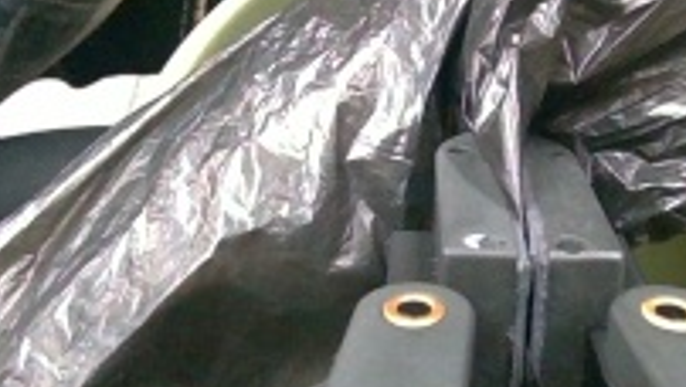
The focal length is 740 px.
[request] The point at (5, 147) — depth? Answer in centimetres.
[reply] 48.8
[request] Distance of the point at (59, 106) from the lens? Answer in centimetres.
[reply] 139.8
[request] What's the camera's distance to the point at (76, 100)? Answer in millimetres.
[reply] 1402
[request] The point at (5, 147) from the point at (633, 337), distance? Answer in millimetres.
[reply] 486
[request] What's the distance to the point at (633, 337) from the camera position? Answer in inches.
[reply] 2.6
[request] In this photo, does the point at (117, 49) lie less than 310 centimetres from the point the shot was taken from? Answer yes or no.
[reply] Yes
